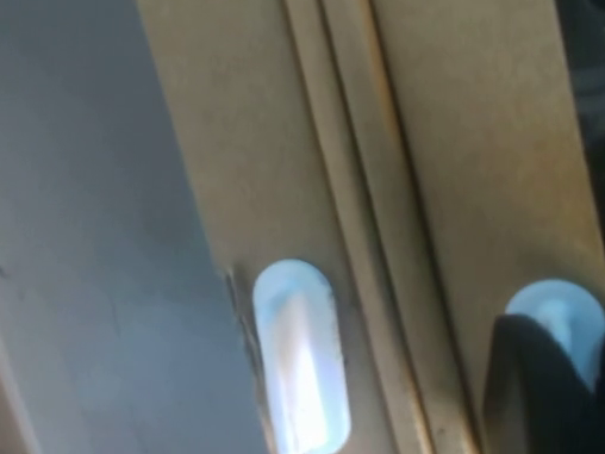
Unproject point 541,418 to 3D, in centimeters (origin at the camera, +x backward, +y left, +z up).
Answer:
(-8.3, -2.7, -2.2)

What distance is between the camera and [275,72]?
0.120m

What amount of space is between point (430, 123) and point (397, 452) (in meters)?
0.060

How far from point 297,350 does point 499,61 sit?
0.060 m

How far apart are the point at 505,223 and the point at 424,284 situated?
17mm

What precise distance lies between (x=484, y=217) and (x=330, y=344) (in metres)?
0.036

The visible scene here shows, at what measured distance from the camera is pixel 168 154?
0.463 ft

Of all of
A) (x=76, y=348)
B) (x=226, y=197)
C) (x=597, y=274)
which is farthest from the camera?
(x=76, y=348)

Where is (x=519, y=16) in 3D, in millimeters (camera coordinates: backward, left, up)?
(-104, -31, 30)

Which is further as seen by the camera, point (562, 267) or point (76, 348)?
point (76, 348)

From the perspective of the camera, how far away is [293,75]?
11.9cm

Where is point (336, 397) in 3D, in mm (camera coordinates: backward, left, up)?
(-131, -6, -31)

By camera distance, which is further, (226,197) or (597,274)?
(226,197)

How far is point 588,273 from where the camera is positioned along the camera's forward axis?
109 mm

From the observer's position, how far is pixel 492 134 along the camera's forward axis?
0.110 metres

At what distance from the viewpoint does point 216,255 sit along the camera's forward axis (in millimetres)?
135

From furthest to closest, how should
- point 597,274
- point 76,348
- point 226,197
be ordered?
point 76,348, point 226,197, point 597,274

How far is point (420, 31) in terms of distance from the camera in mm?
110

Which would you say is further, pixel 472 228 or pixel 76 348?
pixel 76 348

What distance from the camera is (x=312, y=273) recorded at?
0.127 metres

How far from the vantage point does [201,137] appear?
129 millimetres

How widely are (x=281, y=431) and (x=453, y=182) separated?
5.6 centimetres

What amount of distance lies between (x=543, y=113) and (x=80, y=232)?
0.097 m
